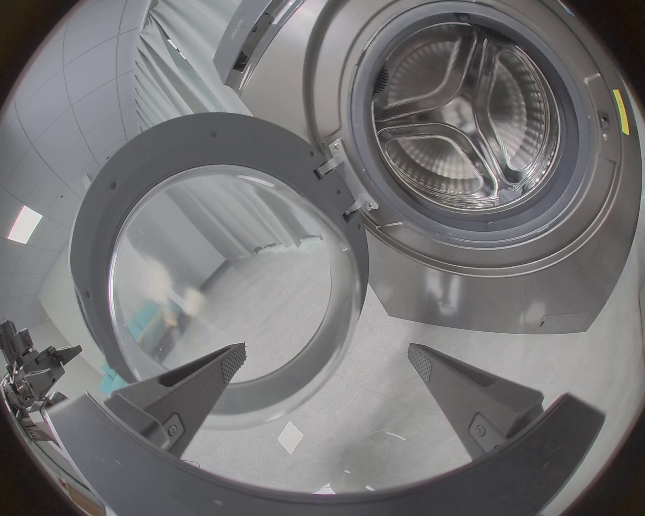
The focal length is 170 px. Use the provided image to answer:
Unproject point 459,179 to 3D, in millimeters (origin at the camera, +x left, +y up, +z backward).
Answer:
(-365, 208, -374)

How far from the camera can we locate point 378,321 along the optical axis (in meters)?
0.583

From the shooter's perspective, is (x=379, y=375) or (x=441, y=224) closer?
(x=441, y=224)

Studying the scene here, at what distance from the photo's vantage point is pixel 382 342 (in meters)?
0.511

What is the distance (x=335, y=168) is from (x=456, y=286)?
31.2 cm

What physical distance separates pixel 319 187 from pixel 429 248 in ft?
0.701

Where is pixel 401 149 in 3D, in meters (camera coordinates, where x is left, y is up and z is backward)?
(-0.224, 0.306, -0.426)

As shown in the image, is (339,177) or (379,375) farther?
(379,375)

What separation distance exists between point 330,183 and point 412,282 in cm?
27.6

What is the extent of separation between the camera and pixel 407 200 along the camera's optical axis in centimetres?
26.3

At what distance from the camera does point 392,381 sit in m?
0.398

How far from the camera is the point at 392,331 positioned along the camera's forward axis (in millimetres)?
520

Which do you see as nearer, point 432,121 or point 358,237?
point 358,237

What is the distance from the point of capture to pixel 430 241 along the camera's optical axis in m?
0.270

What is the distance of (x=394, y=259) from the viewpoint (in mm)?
345

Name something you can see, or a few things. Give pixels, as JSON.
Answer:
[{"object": "door", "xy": [222, 261]}, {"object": "drum", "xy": [471, 113]}]

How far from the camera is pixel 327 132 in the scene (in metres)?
0.235

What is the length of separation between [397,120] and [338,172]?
30.4cm
